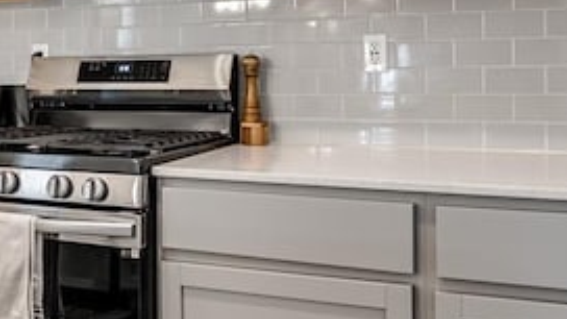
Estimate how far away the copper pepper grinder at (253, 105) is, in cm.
215.2
